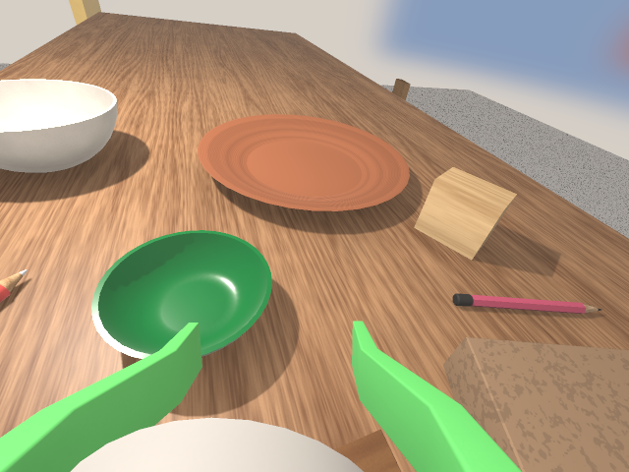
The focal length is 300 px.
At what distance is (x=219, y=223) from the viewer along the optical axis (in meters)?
0.272

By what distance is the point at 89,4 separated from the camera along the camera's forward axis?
1.585m

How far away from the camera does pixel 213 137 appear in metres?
0.364

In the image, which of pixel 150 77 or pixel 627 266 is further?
pixel 150 77

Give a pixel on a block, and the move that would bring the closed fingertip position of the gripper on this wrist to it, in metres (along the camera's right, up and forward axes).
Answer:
(463,210), offset (0.149, 0.074, 0.121)

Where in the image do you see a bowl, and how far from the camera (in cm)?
(182, 292), 20.5 cm

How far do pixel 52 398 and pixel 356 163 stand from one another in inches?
13.91

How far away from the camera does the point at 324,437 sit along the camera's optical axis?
0.154 m

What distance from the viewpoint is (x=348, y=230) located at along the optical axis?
0.946 ft

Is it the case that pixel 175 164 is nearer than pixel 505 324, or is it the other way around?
pixel 505 324

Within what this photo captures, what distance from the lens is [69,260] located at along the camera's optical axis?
0.720 ft

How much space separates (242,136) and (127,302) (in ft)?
0.891

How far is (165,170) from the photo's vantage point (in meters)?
0.329

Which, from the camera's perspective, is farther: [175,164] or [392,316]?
[175,164]

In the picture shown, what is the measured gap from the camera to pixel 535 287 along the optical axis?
0.854 ft

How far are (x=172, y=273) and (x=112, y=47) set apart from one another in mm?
795

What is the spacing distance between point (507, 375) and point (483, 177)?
335mm

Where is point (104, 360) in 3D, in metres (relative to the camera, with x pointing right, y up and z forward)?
(-0.118, -0.070, 0.169)

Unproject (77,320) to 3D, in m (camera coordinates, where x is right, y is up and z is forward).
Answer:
(-0.146, -0.052, 0.185)

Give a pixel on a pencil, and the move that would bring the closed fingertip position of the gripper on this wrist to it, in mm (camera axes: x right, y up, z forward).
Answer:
[521, 304], offset (178, -1, 89)

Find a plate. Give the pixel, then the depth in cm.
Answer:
[303, 162], 37.6 cm
